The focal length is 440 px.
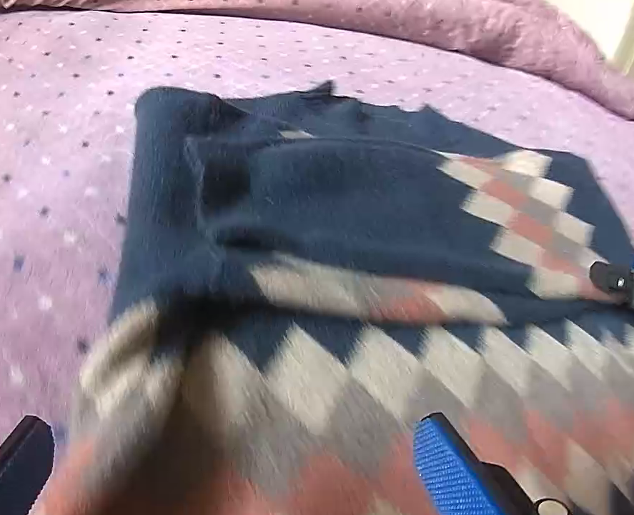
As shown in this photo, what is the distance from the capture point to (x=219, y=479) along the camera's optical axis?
0.525ft

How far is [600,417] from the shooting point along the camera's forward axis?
0.230m

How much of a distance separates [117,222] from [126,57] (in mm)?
302

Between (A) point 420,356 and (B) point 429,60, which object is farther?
(B) point 429,60

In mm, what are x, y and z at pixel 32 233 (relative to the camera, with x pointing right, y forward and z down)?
(-174, 234, -18)

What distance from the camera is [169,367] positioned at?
0.570 ft

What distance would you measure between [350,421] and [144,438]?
92 millimetres

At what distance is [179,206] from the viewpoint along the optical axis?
234 millimetres

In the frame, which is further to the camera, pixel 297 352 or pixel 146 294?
pixel 297 352

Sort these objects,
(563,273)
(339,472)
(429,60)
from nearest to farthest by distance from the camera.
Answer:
(339,472) < (563,273) < (429,60)

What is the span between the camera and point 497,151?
0.435 m

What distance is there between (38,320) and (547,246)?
1.171ft

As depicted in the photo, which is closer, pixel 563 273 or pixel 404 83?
pixel 563 273

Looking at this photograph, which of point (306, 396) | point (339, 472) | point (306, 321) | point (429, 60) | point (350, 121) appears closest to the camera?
point (339, 472)

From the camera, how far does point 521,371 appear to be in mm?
243

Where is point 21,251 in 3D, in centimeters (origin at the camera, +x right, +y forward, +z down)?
(-17.4, 22.2, -0.7)

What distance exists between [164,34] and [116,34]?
0.064m

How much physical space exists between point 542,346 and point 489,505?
8.73 inches

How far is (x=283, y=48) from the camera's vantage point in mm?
529

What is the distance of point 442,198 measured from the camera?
32.3cm

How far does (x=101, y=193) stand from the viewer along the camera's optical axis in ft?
0.905

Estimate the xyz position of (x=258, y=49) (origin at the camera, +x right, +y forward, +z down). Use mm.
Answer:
(-63, 509, -261)

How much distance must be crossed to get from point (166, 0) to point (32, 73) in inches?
11.03
